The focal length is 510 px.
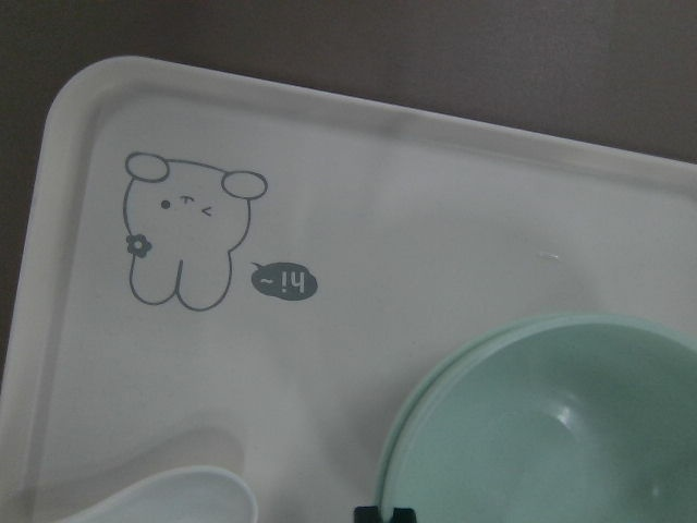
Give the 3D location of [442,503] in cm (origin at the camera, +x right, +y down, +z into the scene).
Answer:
(3.6, 9.1, 19.2)

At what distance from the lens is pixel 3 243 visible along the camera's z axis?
212mm

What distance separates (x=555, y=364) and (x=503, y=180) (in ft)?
0.267

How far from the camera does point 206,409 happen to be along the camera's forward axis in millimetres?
217

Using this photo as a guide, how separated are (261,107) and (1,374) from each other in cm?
15.7

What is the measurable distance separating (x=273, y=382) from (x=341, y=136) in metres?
0.110

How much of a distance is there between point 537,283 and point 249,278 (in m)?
0.126

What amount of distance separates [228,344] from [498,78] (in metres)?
0.165

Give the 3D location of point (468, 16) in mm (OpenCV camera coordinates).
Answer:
(53, -109, 222)

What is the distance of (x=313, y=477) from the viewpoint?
0.220 m

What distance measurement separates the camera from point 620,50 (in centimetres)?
22.6

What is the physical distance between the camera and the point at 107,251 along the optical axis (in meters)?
0.213

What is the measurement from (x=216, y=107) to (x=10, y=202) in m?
0.095

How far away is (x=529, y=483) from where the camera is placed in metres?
0.203

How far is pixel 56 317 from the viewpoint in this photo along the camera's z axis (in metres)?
0.212

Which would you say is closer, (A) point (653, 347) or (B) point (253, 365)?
(A) point (653, 347)

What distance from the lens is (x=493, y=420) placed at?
0.199 meters

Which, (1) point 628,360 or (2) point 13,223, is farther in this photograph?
(2) point 13,223

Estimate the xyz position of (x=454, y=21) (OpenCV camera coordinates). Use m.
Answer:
(0.046, -0.107, 0.222)

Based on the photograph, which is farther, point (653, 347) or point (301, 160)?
point (301, 160)

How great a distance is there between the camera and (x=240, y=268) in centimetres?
21.7
